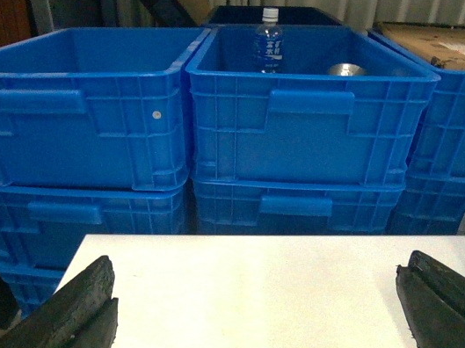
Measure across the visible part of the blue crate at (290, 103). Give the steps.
Actual span: about 29.2 cm
Edge pixels: (194, 100), (422, 108)
Apparent span = sqrt((422 - 194)^2 + (108 - 100)^2) = 228 px
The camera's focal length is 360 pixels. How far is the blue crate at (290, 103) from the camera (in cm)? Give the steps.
Distance = focal length * actual span / apparent span = 360 * 29.2 / 228 = 46.1 cm
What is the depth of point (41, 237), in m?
0.542
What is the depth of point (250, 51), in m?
0.798
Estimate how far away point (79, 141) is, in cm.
45.1
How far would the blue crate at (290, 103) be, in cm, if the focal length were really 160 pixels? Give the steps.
Distance = focal length * actual span / apparent span = 160 * 29.2 / 228 = 20.5 cm
